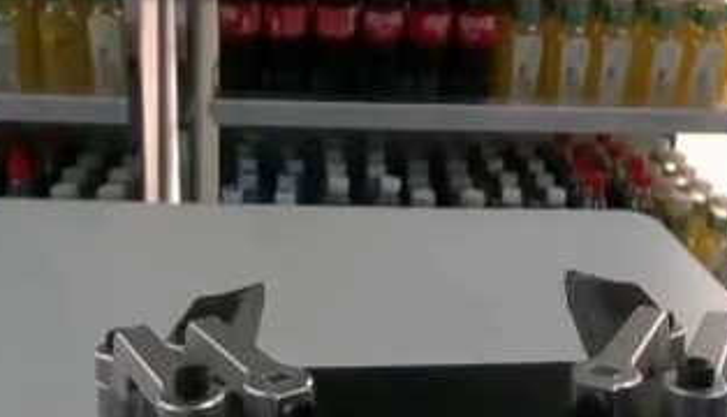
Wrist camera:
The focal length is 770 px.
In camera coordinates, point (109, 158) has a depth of 128.9 centimetres.
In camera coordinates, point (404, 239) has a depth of 58.3 centimetres.
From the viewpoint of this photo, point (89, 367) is 43.2 centimetres away.
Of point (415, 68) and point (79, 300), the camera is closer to point (79, 300).
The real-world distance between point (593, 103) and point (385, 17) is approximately 35.1 centimetres.
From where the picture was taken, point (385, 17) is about 109.6 centimetres away.
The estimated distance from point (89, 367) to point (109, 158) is 91.4 centimetres.
